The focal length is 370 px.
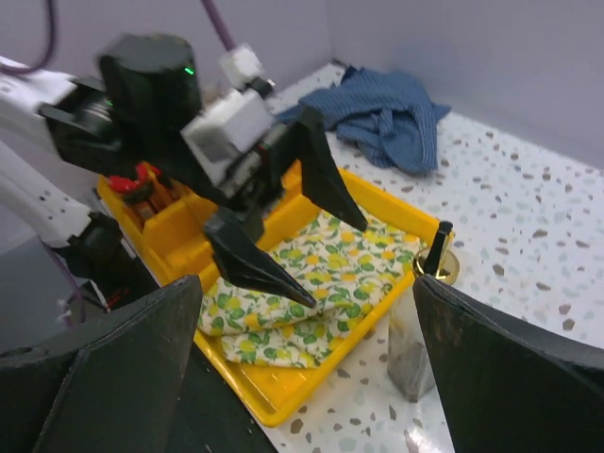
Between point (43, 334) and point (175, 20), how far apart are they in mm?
646

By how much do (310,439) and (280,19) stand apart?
91.1 centimetres

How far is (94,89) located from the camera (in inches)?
13.14

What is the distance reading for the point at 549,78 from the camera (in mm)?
665

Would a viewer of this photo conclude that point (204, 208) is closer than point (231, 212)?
No

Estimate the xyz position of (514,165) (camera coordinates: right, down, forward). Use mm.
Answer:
(387, -126, 694)

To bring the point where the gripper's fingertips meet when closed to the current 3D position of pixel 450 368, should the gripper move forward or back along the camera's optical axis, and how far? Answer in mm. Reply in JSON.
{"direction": "back", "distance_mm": 41}

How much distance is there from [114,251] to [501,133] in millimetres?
760

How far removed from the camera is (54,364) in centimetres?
6.6

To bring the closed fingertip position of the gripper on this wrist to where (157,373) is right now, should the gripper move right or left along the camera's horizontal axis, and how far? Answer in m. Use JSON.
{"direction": "left", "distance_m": 0.043}

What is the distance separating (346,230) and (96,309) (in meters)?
0.442

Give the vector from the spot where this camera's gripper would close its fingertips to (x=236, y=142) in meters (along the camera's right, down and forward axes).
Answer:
(-0.043, -0.072, 0.076)

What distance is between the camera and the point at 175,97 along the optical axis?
27.5 centimetres

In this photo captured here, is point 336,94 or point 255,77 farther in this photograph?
point 336,94

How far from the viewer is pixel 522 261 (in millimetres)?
565

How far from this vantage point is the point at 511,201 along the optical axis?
25.23 inches

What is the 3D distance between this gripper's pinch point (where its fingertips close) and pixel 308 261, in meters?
0.428

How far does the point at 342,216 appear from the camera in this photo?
14.21 inches

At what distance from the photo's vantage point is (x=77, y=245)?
524mm

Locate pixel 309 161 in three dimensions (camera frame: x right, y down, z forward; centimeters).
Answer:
(0.0, -6.2, 32.9)

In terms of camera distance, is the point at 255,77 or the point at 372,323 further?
the point at 372,323

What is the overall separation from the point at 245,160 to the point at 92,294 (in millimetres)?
515

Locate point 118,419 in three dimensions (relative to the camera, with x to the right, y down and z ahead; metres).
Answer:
(-0.045, 0.045, 0.087)

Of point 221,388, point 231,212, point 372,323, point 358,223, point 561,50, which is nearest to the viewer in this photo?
point 231,212

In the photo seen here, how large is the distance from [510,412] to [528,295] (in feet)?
1.750

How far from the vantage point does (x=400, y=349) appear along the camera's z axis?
41.5 centimetres

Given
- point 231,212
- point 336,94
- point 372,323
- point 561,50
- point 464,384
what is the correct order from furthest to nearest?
1. point 336,94
2. point 561,50
3. point 372,323
4. point 231,212
5. point 464,384
